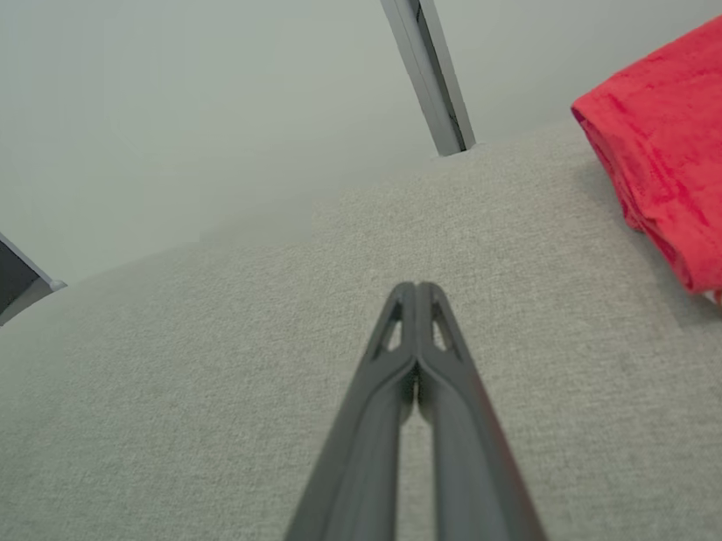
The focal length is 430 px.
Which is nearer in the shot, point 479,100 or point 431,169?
point 431,169

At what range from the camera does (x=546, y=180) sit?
10.72 inches

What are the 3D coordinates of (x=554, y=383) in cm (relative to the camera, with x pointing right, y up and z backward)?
(7.6, -4.5, -16.0)

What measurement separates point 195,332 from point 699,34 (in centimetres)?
35.1

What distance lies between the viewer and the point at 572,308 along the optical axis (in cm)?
18.1

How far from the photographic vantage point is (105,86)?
2.443ft

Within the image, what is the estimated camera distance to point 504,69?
591mm

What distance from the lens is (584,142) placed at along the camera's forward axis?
297 millimetres

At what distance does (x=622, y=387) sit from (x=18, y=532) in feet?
1.01

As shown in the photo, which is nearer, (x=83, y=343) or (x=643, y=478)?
(x=643, y=478)

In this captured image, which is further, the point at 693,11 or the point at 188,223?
the point at 188,223

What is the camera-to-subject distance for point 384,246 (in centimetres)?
29.3

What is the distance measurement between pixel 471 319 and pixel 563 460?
79mm

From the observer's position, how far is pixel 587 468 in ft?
0.43

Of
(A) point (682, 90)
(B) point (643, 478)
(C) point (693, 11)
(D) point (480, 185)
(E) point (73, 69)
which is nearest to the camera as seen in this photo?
(B) point (643, 478)

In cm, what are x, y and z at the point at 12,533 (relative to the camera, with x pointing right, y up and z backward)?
(-18.5, -14.1, -24.3)

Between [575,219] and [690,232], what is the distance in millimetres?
83

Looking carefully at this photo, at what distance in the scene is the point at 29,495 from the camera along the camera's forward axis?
26.0 cm

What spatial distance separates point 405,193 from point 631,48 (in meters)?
0.44

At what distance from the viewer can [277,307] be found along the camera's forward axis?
29.2 centimetres

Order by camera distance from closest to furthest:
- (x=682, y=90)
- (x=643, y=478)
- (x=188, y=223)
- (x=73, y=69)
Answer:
(x=643, y=478) → (x=682, y=90) → (x=73, y=69) → (x=188, y=223)

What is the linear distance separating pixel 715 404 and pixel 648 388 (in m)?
0.02

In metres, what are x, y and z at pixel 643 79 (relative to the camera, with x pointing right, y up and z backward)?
(0.148, 0.102, -0.205)
